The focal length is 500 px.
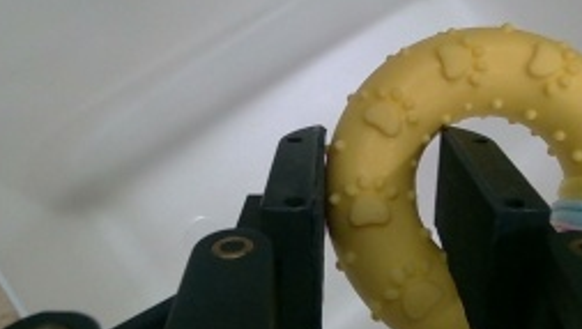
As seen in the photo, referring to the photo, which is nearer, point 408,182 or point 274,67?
point 408,182

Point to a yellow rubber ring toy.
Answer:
(491,95)

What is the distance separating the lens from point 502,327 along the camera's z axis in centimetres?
7.3

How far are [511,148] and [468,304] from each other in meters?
0.206

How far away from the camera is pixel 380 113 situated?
3.20 inches

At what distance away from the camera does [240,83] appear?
258 millimetres

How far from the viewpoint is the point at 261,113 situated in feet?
0.846

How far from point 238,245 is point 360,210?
0.021 metres

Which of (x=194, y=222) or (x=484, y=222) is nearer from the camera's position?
(x=484, y=222)

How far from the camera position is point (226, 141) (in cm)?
25.4

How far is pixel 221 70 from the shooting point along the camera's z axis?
25.7cm

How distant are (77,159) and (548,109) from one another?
0.217 meters

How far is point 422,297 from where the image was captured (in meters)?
0.080

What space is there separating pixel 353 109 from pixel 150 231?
0.182 meters

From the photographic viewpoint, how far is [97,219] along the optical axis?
243 mm

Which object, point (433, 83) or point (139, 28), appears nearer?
point (433, 83)

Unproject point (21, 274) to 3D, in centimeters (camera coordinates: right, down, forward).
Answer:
(-12.3, 5.0, 24.2)

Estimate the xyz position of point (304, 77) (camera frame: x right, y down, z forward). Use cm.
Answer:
(0.8, -4.6, 26.3)
